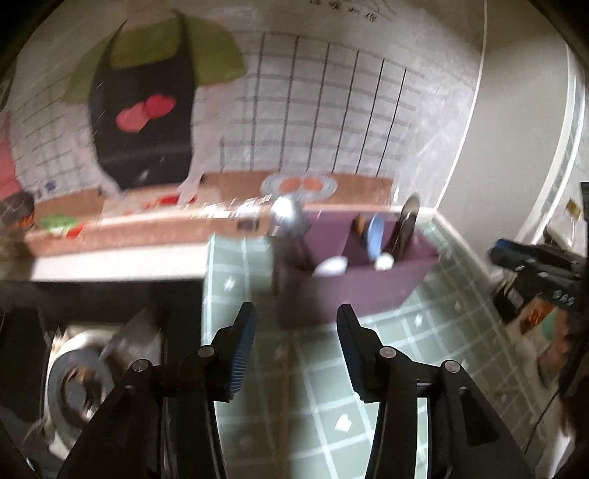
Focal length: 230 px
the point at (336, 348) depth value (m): 0.243
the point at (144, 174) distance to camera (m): 0.257
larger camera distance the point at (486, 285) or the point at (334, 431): point at (486, 285)
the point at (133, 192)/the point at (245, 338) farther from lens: point at (133, 192)
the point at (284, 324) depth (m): 0.253
